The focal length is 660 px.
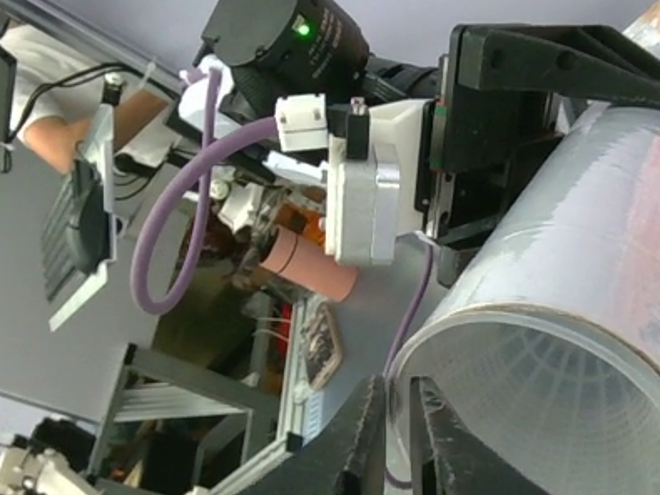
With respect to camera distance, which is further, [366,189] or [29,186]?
[29,186]

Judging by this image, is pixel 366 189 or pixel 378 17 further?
pixel 378 17

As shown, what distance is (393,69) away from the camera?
345 mm

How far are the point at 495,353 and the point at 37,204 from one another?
241.9cm

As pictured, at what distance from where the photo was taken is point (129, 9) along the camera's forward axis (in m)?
0.779

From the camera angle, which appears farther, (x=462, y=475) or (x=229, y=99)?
(x=229, y=99)

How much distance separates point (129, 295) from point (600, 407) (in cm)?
245.5

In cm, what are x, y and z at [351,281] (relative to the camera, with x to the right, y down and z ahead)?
(3.4, 5.2, 98.2)

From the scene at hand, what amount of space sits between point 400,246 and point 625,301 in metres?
0.784

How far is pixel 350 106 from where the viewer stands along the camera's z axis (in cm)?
25.0

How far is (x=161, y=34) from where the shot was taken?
2.617 ft

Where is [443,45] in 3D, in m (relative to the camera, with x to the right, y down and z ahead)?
(0.133, -0.233, 0.773)

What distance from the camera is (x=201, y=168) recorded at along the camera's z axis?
268mm

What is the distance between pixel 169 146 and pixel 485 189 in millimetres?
657

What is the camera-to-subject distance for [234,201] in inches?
42.42

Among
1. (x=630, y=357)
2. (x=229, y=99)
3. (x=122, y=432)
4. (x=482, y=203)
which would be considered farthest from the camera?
(x=122, y=432)

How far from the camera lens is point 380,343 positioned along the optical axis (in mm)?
836

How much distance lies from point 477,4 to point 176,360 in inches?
78.70

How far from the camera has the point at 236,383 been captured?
253.2cm

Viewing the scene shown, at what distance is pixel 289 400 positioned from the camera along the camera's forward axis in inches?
39.03

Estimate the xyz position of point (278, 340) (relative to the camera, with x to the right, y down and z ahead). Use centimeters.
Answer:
(-21.6, 39.7, 280.0)

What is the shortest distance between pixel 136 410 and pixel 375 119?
94.80 inches

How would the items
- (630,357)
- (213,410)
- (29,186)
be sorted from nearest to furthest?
(630,357) < (29,186) < (213,410)
